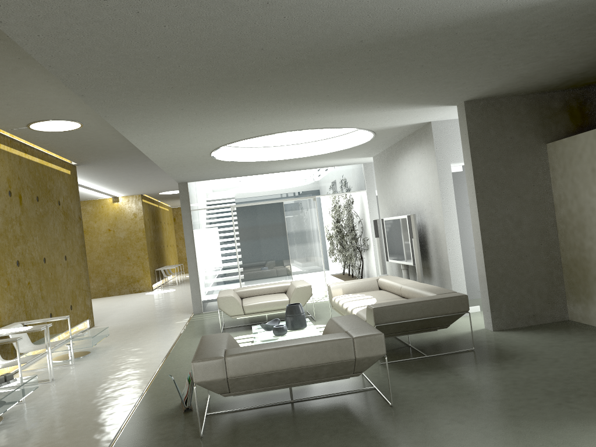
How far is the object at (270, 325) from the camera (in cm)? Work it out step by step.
Edge pixels: (261, 327), (280, 320)
Physical size ≈ 26.0 cm
Size in the image = √((280 - 261)² + (327 - 320)²) = 20 px
Focal length ≈ 520 px
Distance = focal length × physical size / size in the image = 520 × 26.0 / 20 = 676.0 cm
